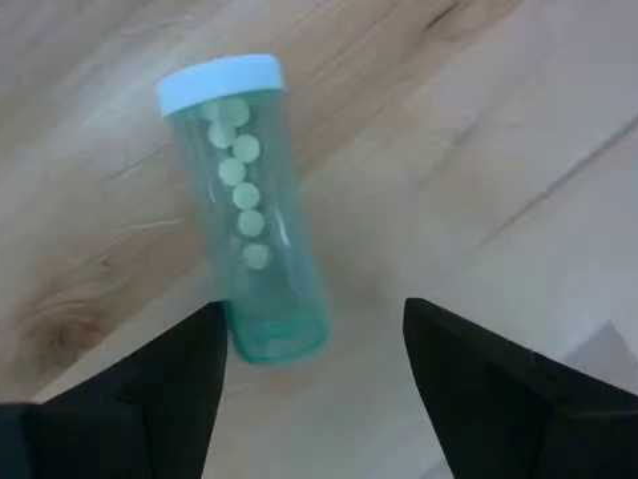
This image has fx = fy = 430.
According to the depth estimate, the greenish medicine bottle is 9.5 cm from the camera.
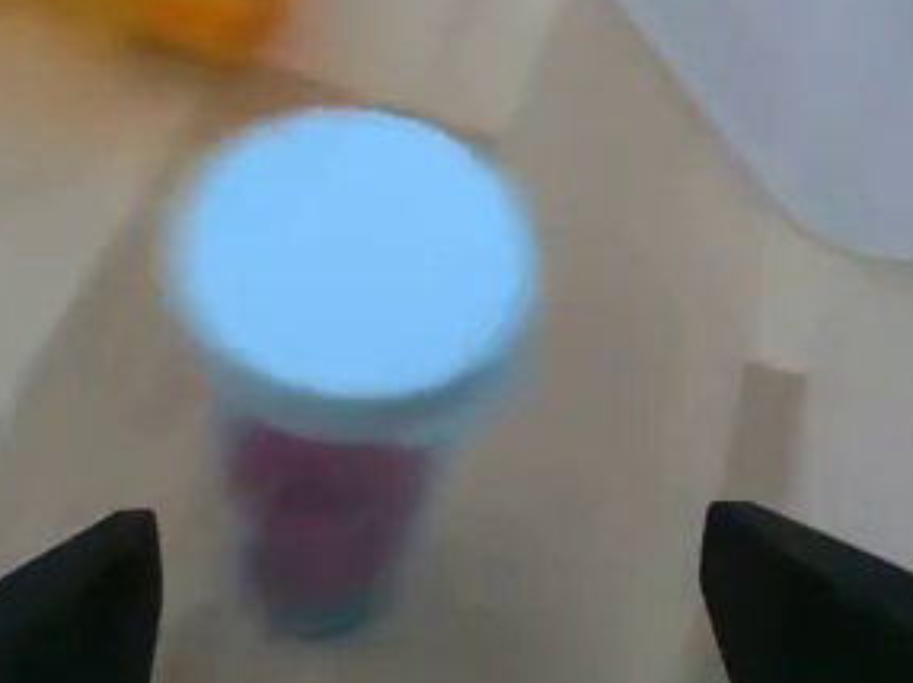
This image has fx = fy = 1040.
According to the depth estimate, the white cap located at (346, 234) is 7.4 cm from the camera.
